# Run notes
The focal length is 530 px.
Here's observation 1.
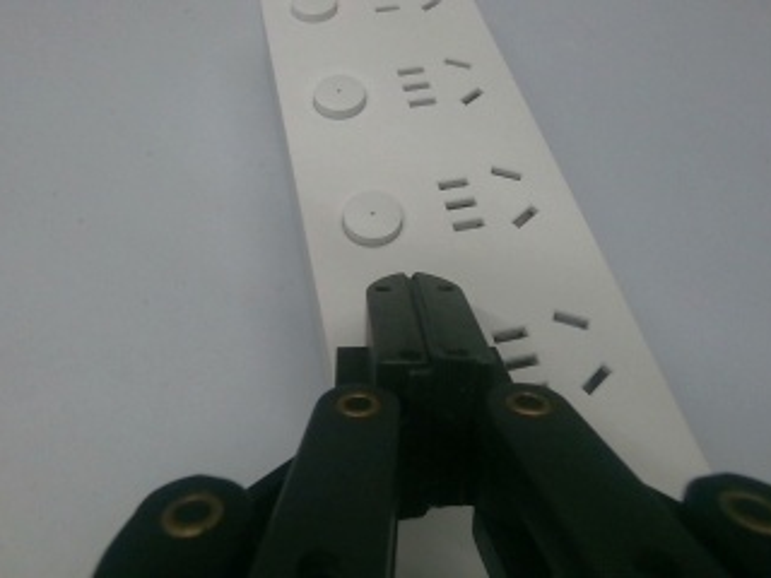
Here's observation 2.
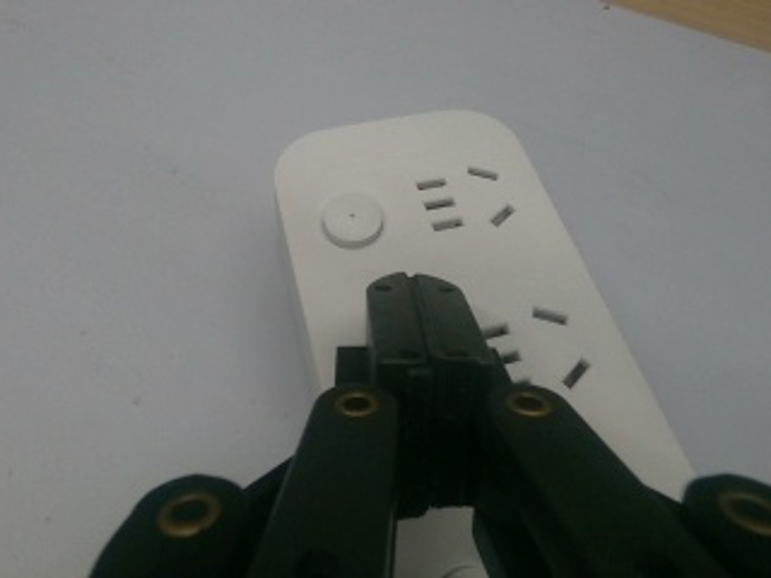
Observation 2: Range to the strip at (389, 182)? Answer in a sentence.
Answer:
The camera is 5.2 inches from the strip at (389, 182).
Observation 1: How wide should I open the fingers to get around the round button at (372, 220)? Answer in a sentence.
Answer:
I'd estimate 0.5 inches.
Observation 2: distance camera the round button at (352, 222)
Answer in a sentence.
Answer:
The depth is 4.9 inches.
